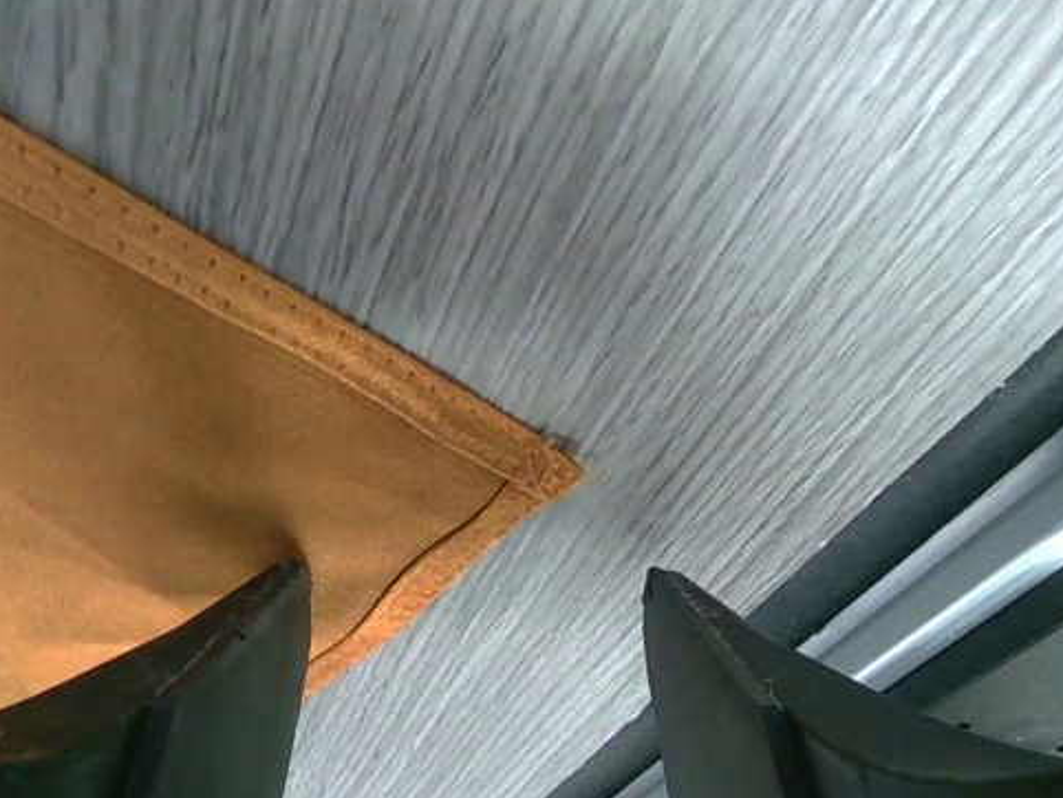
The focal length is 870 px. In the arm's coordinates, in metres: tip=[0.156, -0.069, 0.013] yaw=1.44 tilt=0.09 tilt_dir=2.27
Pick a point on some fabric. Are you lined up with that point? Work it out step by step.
Fabric: pixel (62, 419)
Spot straight below the gripper: (473, 563)
Gap right in the picture ≈ -0.059 m
Gap up in the picture ≈ 0.039 m
Picture right, in the arm's axes = (cos(yaw), sin(yaw)) = (cos(1.44), sin(1.44)) = (0.130, 0.991)
Picture up, in the arm's axes = (-sin(yaw), cos(yaw)) = (-0.991, 0.130)
Move = gap right × picture right + gap up × picture up = -0.059 × (0.130, 0.991) + 0.039 × (-0.991, 0.130) = (-0.046, -0.053) m
New position = tip + move = (0.156, -0.069) + (-0.046, -0.053) = (0.110, -0.122) m
Length of the move = √((-0.046)² + (-0.053)²) = 0.070 m
Lined up (within 0.02 m)? 0.070 ≥ 0.02, so no
